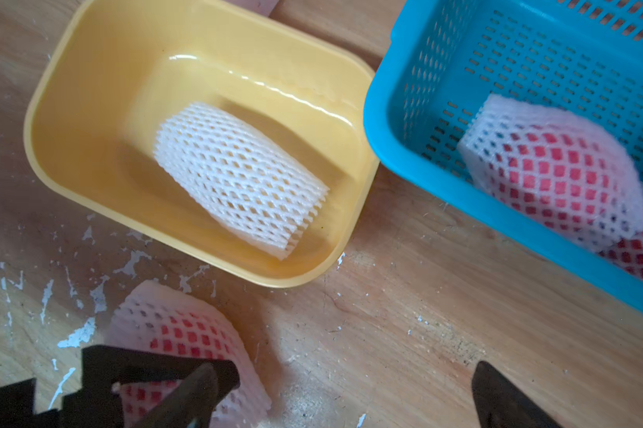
Which way should the gripper drift, left or right, to bump into the yellow tub at pixel [60, 154]? left
Starting from the centre of the picture, which direction leads toward the yellow tub at pixel [60, 154], left or right? left
